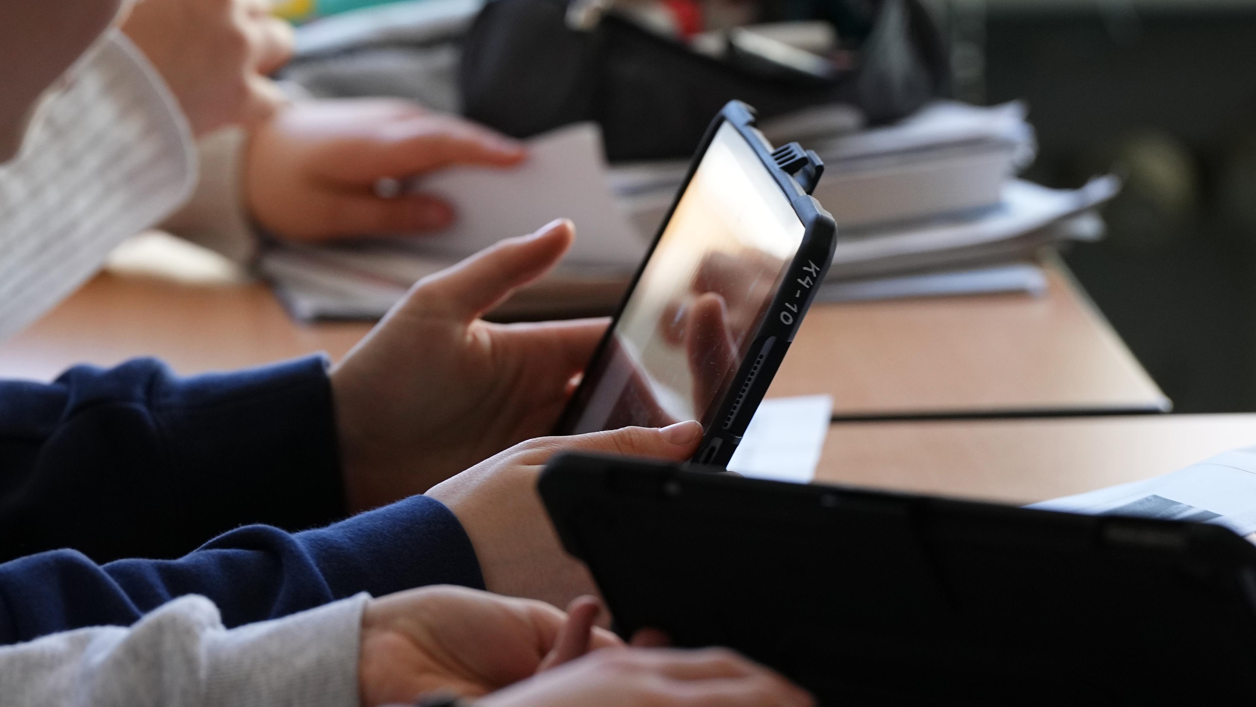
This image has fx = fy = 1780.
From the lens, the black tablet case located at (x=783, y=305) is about 0.878 metres away.
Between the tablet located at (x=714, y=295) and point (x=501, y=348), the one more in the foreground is the tablet located at (x=714, y=295).
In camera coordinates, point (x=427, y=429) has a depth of 1.126 metres.
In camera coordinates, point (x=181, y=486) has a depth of 1.063 metres.
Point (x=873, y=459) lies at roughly 1.116 metres from the camera.
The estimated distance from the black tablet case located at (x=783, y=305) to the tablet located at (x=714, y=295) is 0.085 metres.
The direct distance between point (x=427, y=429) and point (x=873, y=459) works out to 0.281 metres.
